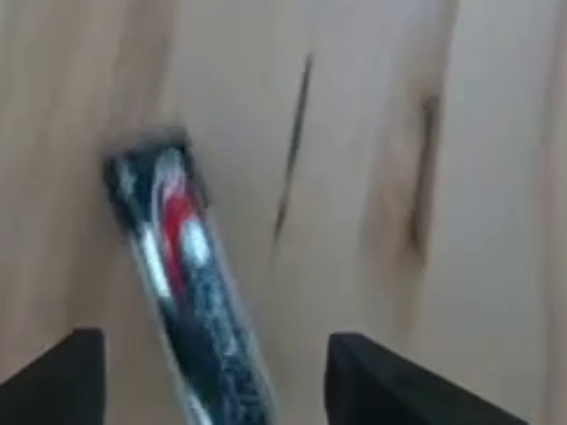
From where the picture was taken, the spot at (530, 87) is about 12.9 cm away.
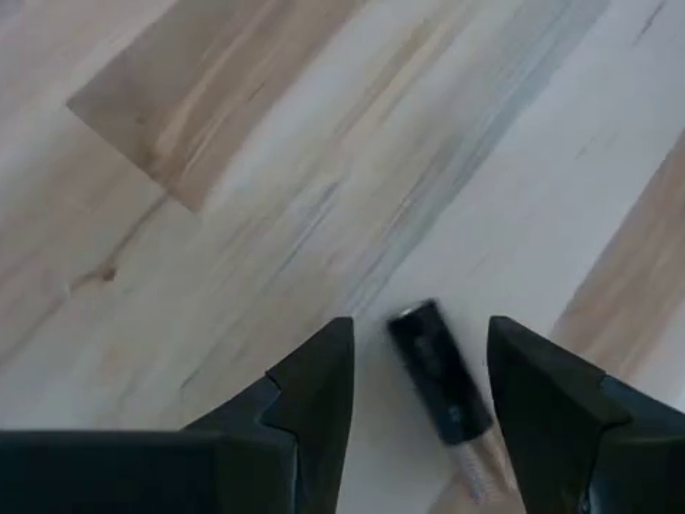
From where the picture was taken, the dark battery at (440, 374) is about 10.9 cm away.
